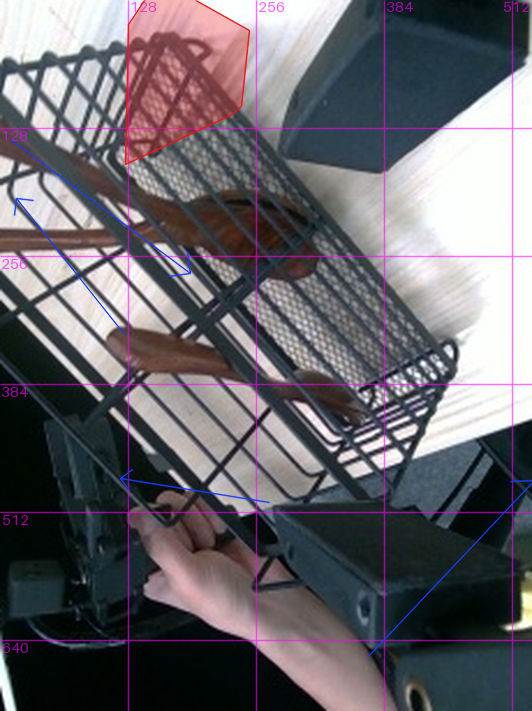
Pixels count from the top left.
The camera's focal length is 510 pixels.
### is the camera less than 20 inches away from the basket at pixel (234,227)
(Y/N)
Y

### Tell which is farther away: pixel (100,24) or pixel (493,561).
Pixel (100,24) is deeper.

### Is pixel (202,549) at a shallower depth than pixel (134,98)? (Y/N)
N

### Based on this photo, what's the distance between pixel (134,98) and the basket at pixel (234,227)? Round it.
About 3 inches apart.

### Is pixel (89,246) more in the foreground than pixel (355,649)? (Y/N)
Y

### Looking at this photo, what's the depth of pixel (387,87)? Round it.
Its depth is about 3 inches.

